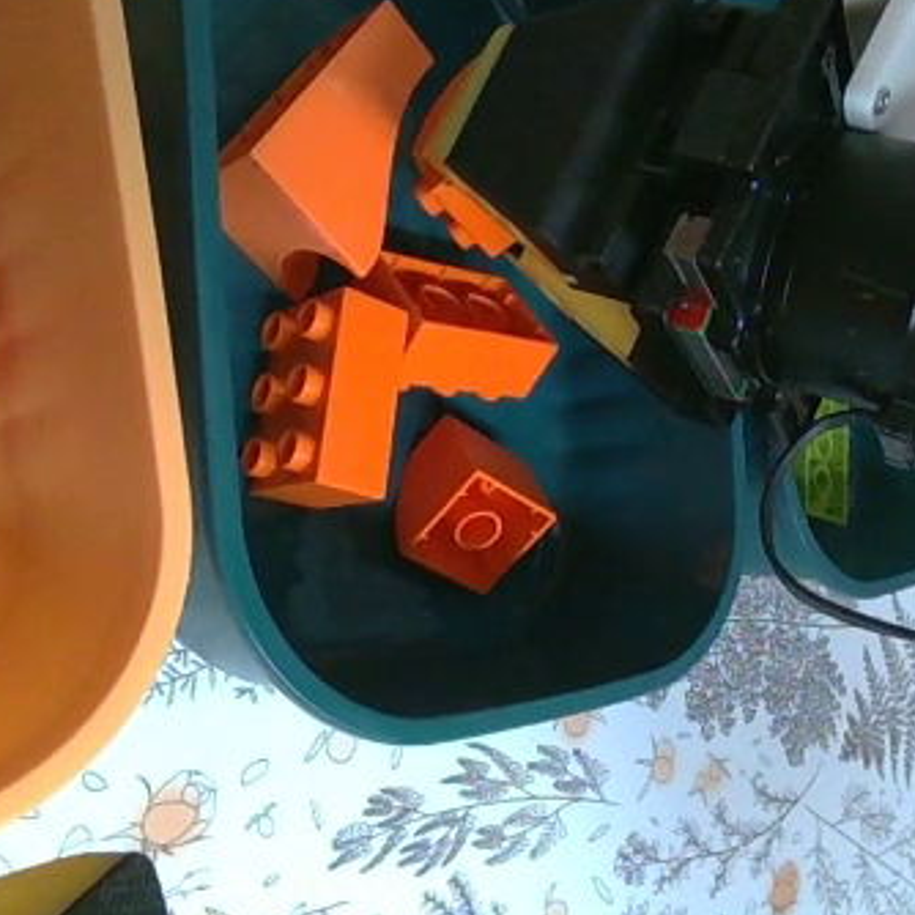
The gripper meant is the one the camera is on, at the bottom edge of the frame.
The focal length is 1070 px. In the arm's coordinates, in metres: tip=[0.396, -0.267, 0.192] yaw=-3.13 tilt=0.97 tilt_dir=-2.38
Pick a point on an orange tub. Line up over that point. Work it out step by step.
Orange tub: at (17, 702)
Spot straight below the gripper: (69, 802)
Error right in the image: about -0.004 m
Error up in the image: about 0.015 m
Image right, in the arm's axes = (cos(yaw), sin(yaw)) = (cos(-3.13), sin(-3.13)) = (-1.000, -0.012)
Image up, in the arm's axes = (-sin(yaw), cos(yaw)) = (0.012, -1.000)
Move = error right * image right + error up * image up = -0.004 * (-1.000, -0.012) + 0.015 * (0.012, -1.000) = (0.004, -0.015) m
New position = tip + move = (0.396, -0.267) + (0.004, -0.015) = (0.400, -0.282) m
Distance to move = sqrt(0.004^2 + (-0.015)^2) = 0.016 m
Lined up before moving (within 0.02 m)? 0.016 < 0.02, so yes
